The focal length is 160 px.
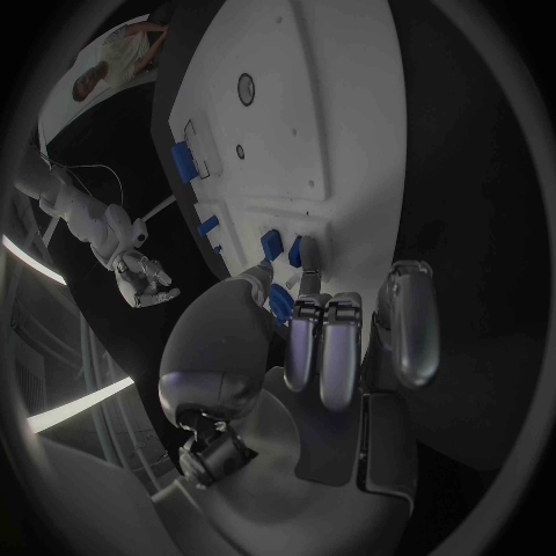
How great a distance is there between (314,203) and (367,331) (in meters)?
0.122

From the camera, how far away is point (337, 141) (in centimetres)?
8.0

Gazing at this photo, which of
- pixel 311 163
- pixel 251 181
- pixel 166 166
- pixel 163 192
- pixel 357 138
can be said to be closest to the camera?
pixel 357 138

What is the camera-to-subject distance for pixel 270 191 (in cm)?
13.7

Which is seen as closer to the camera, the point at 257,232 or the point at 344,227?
the point at 344,227

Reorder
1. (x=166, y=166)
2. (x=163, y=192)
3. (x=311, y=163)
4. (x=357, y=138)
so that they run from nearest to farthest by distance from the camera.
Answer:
(x=357, y=138) < (x=311, y=163) < (x=166, y=166) < (x=163, y=192)

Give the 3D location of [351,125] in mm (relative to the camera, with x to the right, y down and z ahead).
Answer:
(42, -72, 69)

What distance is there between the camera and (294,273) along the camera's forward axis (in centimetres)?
19.8

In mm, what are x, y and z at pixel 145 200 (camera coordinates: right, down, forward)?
(-1232, -575, 1046)

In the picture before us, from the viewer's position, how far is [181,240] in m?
1.288

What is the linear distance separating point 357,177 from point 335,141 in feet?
0.077

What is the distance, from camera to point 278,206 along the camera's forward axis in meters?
0.152

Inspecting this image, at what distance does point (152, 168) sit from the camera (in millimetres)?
979

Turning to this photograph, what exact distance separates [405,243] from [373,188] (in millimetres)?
39

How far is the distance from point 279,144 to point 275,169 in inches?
0.78

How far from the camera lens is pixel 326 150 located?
0.286ft

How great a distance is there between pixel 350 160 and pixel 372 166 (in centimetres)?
1.5

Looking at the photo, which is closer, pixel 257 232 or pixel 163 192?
pixel 257 232

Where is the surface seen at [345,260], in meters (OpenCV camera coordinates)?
(0.057, -0.014, 0.129)

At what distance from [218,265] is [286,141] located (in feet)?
1.656

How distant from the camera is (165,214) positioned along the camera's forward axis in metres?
1.195

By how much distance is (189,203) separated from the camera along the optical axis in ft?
1.416
